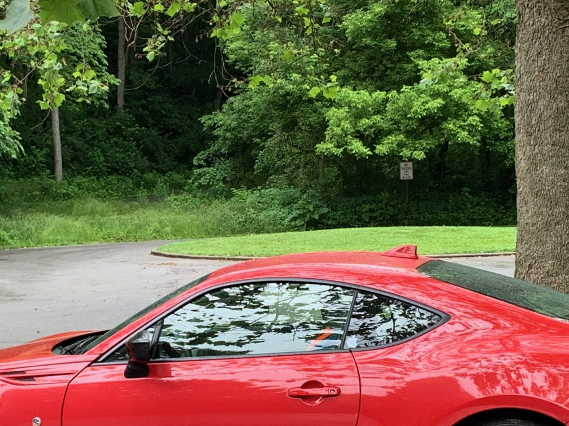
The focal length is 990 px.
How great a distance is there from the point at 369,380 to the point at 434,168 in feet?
137

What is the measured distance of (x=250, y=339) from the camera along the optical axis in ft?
15.8

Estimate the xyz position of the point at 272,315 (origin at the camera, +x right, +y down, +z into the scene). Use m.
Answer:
(-0.06, 0.51, 4.88)

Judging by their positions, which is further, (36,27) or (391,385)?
(36,27)

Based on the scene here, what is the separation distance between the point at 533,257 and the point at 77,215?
36399mm

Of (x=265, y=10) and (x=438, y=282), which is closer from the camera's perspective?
(x=438, y=282)

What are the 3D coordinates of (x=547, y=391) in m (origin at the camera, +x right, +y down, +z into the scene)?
(1.16, 0.79, 4.33)

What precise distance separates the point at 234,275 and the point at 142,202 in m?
44.0

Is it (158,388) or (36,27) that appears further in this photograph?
(36,27)

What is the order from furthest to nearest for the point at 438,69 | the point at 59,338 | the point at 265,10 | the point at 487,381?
the point at 265,10, the point at 438,69, the point at 59,338, the point at 487,381

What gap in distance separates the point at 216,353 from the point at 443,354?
3.63ft

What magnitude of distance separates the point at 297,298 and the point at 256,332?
0.87ft

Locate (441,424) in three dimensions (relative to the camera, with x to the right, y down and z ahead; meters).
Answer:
(0.71, 0.96, 4.42)

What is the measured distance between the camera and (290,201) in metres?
42.7

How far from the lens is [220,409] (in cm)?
465

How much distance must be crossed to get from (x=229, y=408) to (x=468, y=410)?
111 centimetres

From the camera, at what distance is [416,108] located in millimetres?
37918

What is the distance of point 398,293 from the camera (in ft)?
15.7

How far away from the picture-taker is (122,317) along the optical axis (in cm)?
1408

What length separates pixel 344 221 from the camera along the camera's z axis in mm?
42004

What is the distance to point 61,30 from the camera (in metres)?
6.82

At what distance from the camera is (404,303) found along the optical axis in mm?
4762

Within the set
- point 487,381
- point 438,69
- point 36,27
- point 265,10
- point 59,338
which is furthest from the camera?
point 265,10
